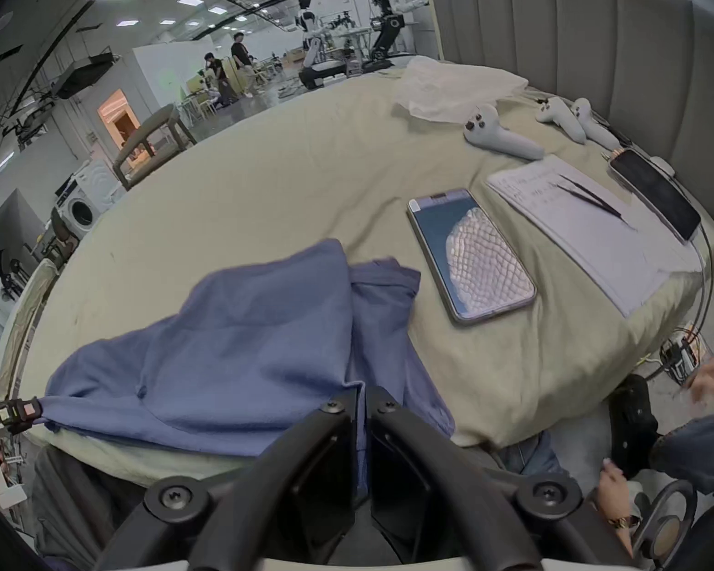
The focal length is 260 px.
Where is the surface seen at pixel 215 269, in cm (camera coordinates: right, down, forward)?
(-17.8, -2.0, 29.8)

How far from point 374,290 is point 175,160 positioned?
1.119 meters

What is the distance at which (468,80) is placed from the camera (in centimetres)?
37.2

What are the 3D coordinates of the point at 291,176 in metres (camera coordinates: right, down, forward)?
(-0.107, -0.173, 0.386)

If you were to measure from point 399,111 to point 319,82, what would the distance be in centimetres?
373.4

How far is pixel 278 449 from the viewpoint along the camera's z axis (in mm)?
64

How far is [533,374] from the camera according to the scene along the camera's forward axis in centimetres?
14.4

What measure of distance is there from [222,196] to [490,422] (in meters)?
0.502

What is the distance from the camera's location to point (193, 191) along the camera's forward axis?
0.493 meters

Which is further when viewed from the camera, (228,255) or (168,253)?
(168,253)

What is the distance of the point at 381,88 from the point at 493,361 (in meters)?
0.775

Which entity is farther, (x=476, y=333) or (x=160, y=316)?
(x=160, y=316)

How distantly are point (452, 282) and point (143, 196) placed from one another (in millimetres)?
1001

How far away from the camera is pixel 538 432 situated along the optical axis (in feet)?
0.483

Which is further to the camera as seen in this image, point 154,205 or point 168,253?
point 154,205

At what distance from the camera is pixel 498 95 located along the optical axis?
1.150 ft

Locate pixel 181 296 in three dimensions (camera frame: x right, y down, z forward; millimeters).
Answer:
(-226, 15, 287)

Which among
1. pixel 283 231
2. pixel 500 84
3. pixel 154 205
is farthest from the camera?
pixel 154 205

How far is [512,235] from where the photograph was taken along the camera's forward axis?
0.215 metres

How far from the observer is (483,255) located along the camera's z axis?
209 mm

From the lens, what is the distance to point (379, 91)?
59.3cm

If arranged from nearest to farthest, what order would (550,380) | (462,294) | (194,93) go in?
(550,380) < (462,294) < (194,93)

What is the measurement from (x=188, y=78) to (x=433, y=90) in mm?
7973
